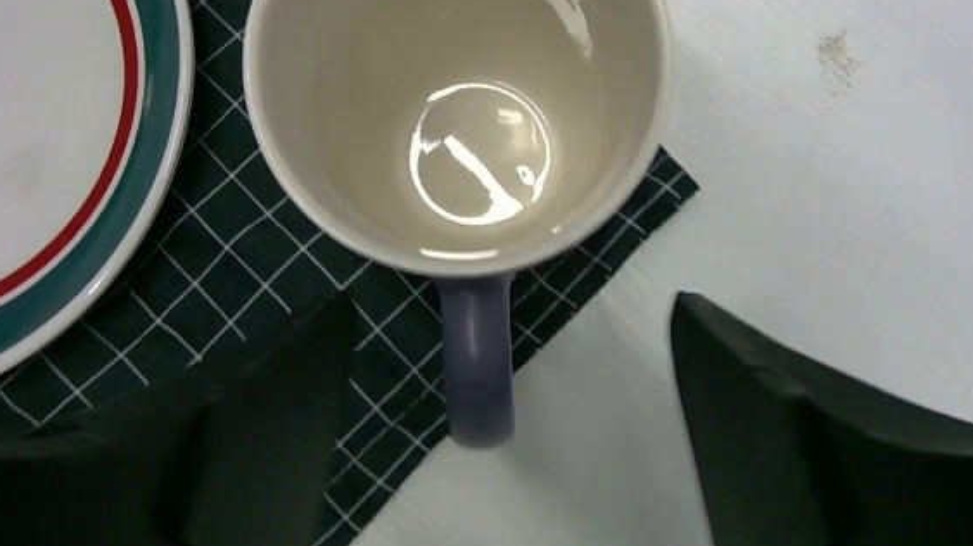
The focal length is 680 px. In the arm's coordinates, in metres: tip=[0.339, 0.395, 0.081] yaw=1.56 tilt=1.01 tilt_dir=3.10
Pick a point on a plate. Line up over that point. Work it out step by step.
Plate: pixel (75, 9)
Where the gripper would land: (509, 305)
Offset right in the picture ≈ -0.139 m
Offset up in the picture ≈ 0.097 m
Picture right, in the arm's axes = (cos(yaw), sin(yaw)) = (cos(1.56), sin(1.56)) = (0.011, 1.000)
Picture up, in the arm's axes = (-sin(yaw), cos(yaw)) = (-1.000, 0.011)
Move = offset right · picture right + offset up · picture up = -0.139 · (0.011, 1.000) + 0.097 · (-1.000, 0.011) = (-0.099, -0.138) m
Goal = tip + move = (0.339, 0.395) + (-0.099, -0.138) = (0.240, 0.257) m
Distance to move = √((-0.099)² + (-0.138)²) = 0.170 m
Lined up before the move (within 0.02 m)? 0.170 ≥ 0.02, so no
